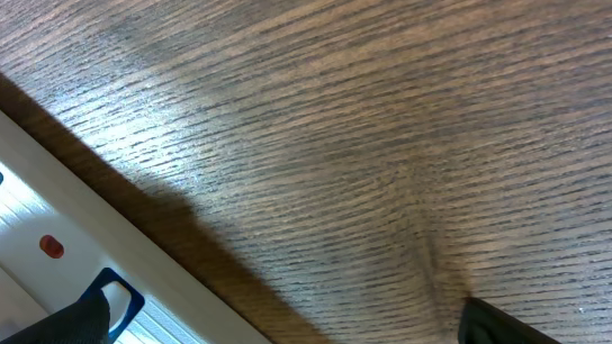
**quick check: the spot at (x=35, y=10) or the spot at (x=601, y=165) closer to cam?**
the spot at (x=601, y=165)

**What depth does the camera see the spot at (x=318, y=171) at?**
3.9 in

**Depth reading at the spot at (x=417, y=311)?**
4.0 in

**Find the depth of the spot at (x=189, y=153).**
4.2 in

